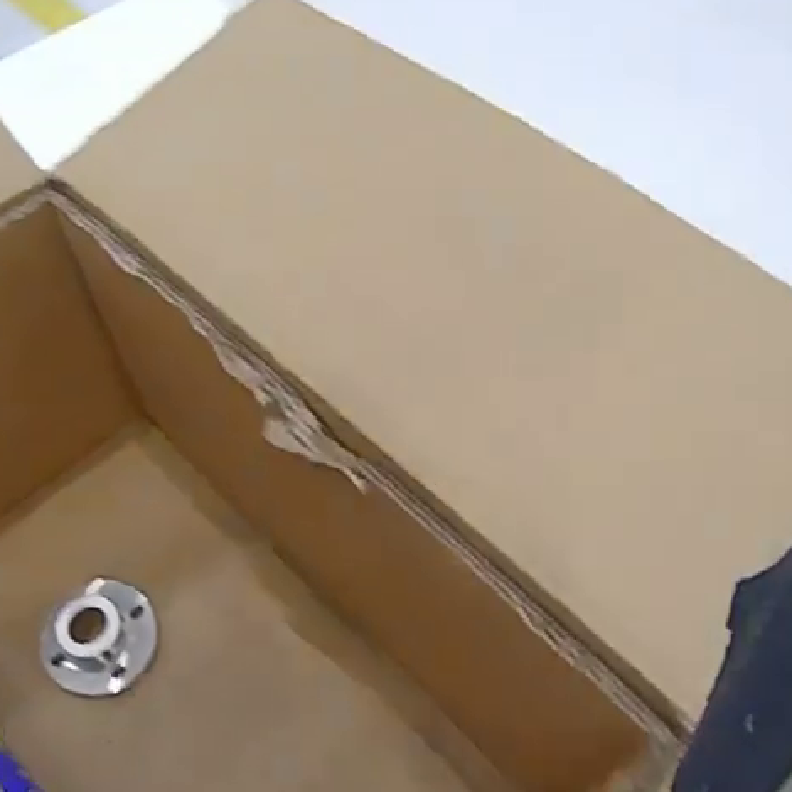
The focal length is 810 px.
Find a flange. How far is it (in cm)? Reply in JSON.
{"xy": [101, 642], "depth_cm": 36.5}
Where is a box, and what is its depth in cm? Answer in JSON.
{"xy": [481, 322], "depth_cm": 24.6}
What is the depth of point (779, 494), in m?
0.21
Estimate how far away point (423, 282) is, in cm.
25.5
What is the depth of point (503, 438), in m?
0.23
